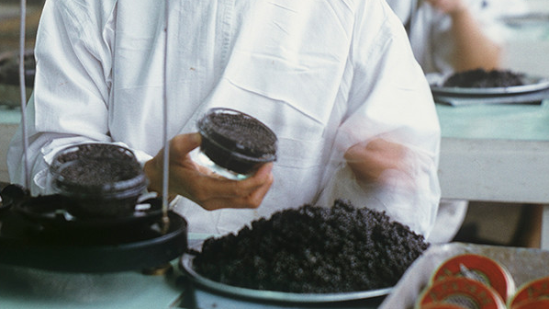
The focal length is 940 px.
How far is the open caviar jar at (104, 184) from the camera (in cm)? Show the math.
Opposite edges: (50, 181), (147, 181)
True size ≈ 10.0 cm
Size in the image = 147 - 50 = 97 px
Depth = focal length × true size / size in the image = 940 × 10.0 / 97 = 96.9 cm
